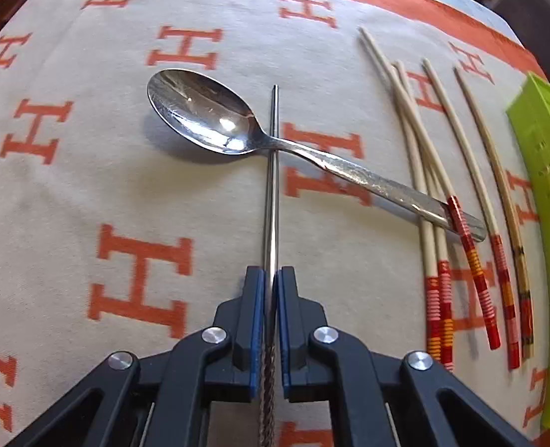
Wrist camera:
In terms of distance to the camera, between point (465, 108) and point (168, 101) the larger belongs to point (465, 108).
Between point (87, 237) and point (64, 25), the nearer to the camera turns out to be point (87, 237).
By my estimate, point (358, 2) is 22.2 cm from the camera.
Comparing point (319, 191) and point (277, 381), the smaller distance from the camera belongs to point (277, 381).
As the crow flies, point (87, 237) to point (168, 101) is 7.8 cm.
